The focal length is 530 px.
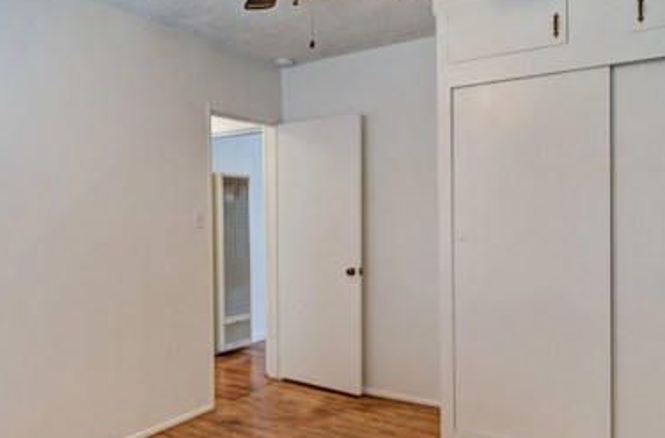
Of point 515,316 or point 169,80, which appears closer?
point 515,316

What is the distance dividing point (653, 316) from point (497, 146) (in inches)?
42.7

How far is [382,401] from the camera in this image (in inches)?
148

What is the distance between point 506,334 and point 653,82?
1382mm

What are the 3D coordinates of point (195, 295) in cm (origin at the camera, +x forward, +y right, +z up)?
(348, -91, -51)

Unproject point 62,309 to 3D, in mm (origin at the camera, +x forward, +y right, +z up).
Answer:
(2715, -1416, -476)

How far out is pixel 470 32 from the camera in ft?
9.57

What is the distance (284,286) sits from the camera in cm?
421

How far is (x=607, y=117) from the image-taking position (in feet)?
8.52

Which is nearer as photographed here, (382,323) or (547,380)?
(547,380)

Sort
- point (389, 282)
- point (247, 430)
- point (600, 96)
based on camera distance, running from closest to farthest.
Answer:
1. point (600, 96)
2. point (247, 430)
3. point (389, 282)

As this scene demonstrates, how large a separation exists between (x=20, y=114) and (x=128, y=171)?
66 cm

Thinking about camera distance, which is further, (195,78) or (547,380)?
(195,78)

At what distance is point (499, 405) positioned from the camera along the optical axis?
2859mm

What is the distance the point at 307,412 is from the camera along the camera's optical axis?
355cm

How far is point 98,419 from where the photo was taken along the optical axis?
288 cm

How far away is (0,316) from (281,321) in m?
2.16

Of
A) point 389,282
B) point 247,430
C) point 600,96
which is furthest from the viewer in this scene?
point 389,282

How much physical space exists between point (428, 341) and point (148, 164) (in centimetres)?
218

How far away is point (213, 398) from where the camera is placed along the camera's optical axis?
365 cm

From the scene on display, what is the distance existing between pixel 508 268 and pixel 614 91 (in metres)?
0.98

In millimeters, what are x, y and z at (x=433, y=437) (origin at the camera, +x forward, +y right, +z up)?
(3149, 591, -1291)

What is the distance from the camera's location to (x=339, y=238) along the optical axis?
3919mm
